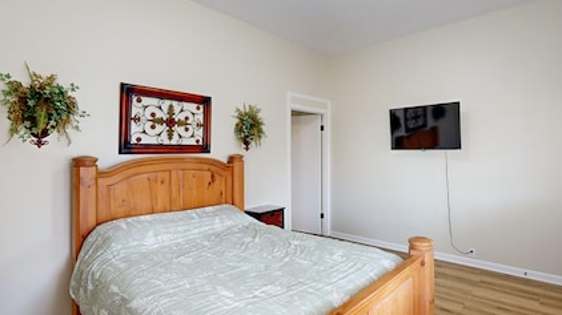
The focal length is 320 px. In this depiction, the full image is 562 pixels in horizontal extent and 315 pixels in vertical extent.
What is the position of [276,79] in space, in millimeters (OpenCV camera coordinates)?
(-23, -983, 4216)

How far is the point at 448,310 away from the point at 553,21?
2915mm

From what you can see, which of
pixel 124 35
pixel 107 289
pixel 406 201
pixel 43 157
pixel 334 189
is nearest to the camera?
pixel 107 289

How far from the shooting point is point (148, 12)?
3103 millimetres

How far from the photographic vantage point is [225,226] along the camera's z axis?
2.89 meters

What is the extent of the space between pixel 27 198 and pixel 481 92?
4.21 meters

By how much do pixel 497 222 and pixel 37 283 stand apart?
13.7 ft

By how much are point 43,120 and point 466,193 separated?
3.95 metres

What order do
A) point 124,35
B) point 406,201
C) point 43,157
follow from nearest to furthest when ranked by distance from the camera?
1. point 43,157
2. point 124,35
3. point 406,201

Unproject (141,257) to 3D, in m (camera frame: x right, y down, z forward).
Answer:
(-0.89, 0.66, 2.17)

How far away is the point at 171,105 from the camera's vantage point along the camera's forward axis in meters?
3.18

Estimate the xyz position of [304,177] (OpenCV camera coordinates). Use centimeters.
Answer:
(42, 34, 524)

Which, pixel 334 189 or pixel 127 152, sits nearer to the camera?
pixel 127 152

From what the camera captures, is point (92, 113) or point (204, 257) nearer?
point (204, 257)

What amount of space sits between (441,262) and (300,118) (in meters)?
2.98

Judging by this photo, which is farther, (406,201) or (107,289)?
(406,201)

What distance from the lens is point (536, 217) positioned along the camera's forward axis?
299 cm

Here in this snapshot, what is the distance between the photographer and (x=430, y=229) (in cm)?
377

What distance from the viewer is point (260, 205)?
3962 millimetres

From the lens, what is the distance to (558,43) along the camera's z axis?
9.56 feet

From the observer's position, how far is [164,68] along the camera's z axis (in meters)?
3.18

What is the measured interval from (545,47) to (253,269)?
11.3 feet

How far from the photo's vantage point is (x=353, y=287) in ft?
5.35
